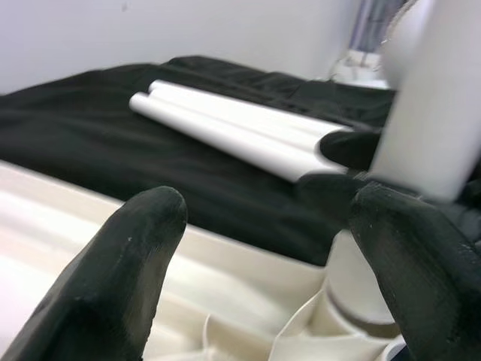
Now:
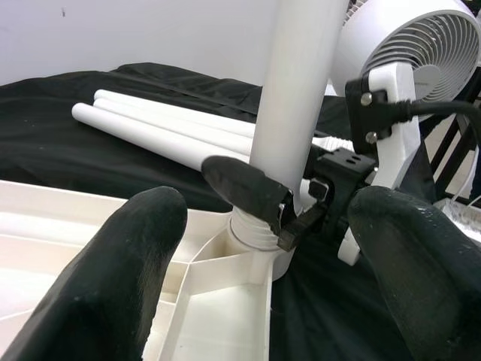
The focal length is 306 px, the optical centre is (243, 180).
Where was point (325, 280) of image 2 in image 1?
hidden
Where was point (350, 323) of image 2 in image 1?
hidden
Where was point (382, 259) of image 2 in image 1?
on the gripper
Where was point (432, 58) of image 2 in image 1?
out of view
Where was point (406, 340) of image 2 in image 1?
on the gripper
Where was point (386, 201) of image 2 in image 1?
on the gripper
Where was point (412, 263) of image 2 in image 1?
on the gripper
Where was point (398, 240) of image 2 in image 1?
on the gripper
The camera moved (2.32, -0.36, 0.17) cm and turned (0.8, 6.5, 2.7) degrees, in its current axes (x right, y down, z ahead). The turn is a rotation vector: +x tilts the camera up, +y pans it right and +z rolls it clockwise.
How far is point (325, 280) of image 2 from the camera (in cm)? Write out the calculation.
In image 1: hidden, so can't triangulate
Estimated depth ≈ 26.1 cm
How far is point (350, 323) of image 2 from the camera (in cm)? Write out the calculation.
In image 1: hidden, so can't triangulate
Estimated depth ≈ 22.7 cm
